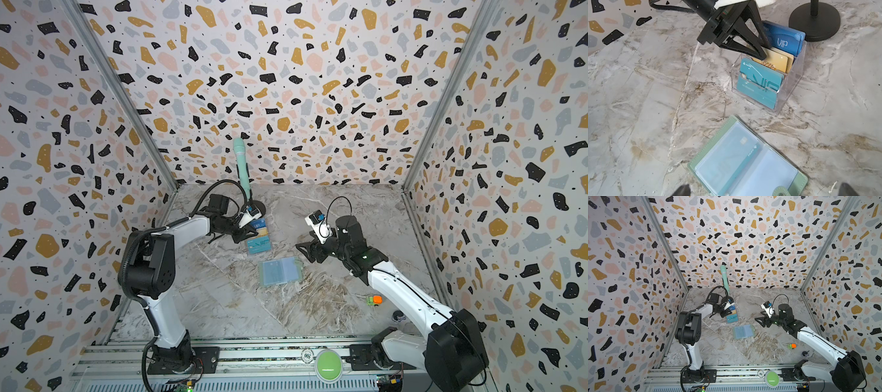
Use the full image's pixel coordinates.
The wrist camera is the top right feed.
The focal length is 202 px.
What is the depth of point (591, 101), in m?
0.443
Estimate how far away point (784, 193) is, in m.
0.252
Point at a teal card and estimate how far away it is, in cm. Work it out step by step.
Location: (730, 163)
Opposite edges: (714, 147), (741, 171)
Size in pixels = √((741 − 714)² + (171 − 147)²) = 36 px
True size ≈ 5.7 cm
Distance from the camera = focal length × true size / size in pixels = 202 × 5.7 / 36 = 32.0 cm
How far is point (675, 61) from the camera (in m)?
0.469
